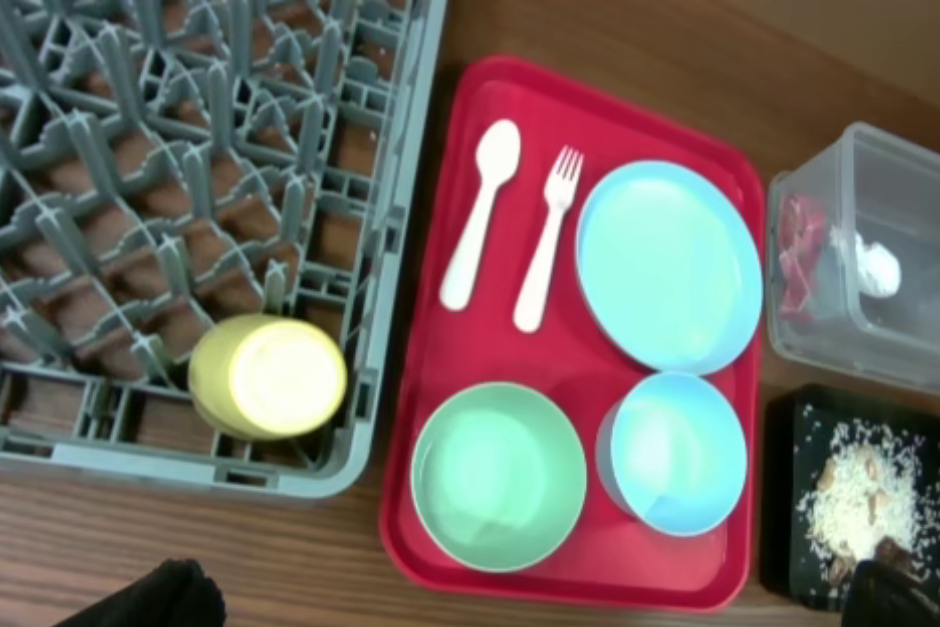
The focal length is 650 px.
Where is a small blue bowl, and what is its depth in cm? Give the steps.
Position in the image: (673, 441)
Edge pixels: (621, 400), (731, 510)
Apparent size = √((731 − 621)² + (510 − 400)²) = 156 px
Physical size ≈ 11.5 cm
Depth = focal length × physical size ÷ apparent size = 650 × 11.5 ÷ 156 = 47.9 cm
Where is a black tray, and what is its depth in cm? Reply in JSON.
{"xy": [798, 441], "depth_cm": 57.9}
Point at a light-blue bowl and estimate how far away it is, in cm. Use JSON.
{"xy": [667, 258], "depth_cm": 55.8}
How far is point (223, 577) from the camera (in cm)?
38.5
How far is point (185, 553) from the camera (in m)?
0.380
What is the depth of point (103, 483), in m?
0.370
